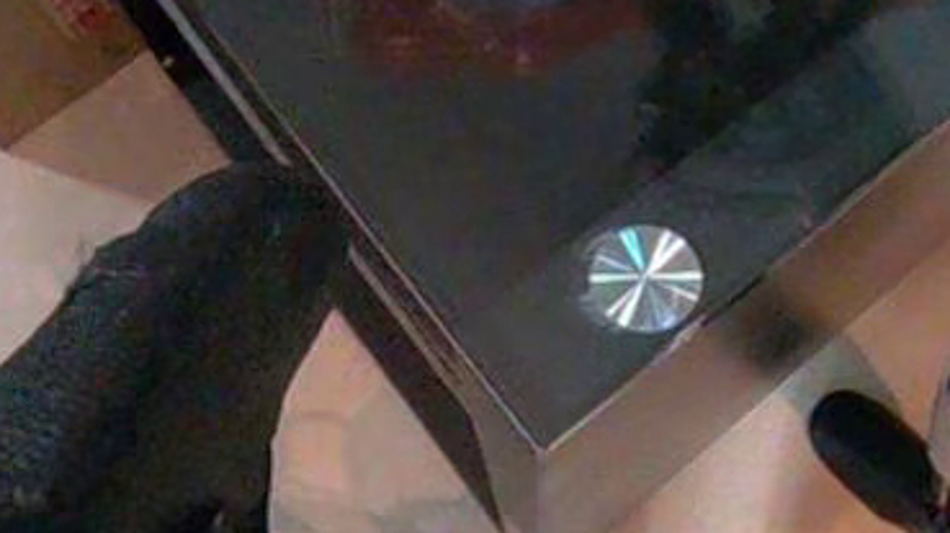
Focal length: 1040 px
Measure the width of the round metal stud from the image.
3.0 centimetres
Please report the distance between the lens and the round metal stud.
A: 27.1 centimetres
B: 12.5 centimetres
A: 27.1 centimetres
